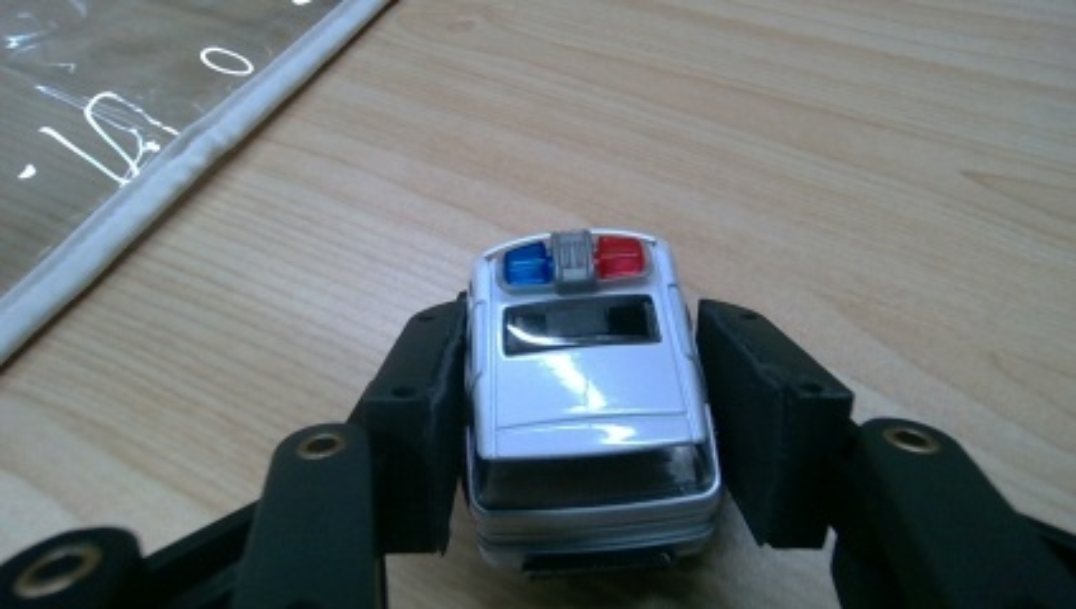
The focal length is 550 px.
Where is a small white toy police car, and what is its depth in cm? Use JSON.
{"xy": [592, 450], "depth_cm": 7.1}
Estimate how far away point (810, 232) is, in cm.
13.3
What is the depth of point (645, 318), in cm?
8.4
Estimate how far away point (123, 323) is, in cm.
12.5
